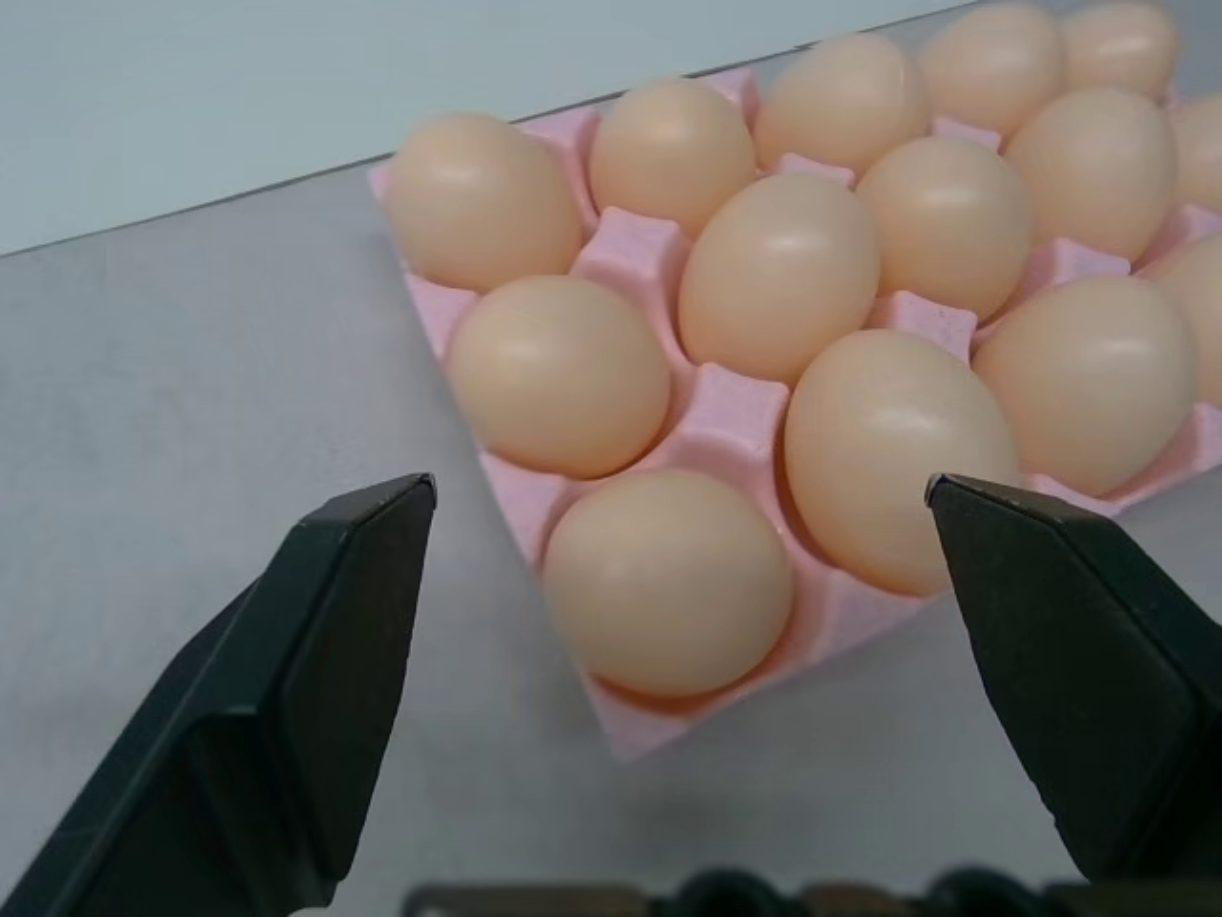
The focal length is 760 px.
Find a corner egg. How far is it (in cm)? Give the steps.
Pixel: (663, 581)
Opposite edges: (607, 483), (732, 684)
Size in pixels = sqrt((732 - 607)**2 + (684 - 483)**2) = 237 px
Actual size ~ 4.1 cm
Depth = focal length * actual size / size in pixels = 760 * 4.1 / 237 = 13.1 cm
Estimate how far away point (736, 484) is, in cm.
14.4
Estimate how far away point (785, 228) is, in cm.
14.9
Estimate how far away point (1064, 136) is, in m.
0.176
